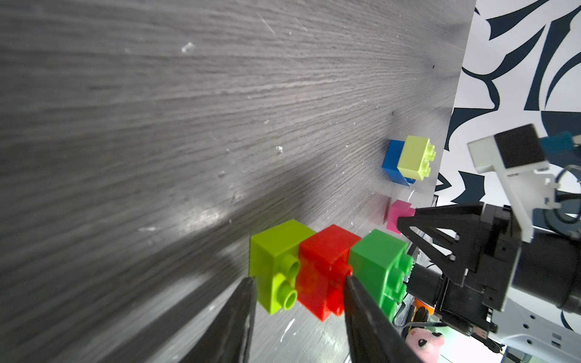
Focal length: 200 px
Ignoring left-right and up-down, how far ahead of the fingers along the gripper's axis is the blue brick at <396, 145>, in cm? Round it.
That'd be 14 cm.

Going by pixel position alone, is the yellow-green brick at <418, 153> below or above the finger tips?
In the image, the yellow-green brick at <418, 153> is above the finger tips.

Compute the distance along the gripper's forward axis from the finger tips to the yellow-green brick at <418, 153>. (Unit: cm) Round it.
It's 12 cm.

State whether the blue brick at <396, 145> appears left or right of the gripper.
It's right for the blue brick at <396, 145>.

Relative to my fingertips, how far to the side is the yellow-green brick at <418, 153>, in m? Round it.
Close to 0.12 m right.

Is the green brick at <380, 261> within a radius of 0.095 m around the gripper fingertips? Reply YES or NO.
YES

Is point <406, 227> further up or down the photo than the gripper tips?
Point <406, 227> is further up in the photo.

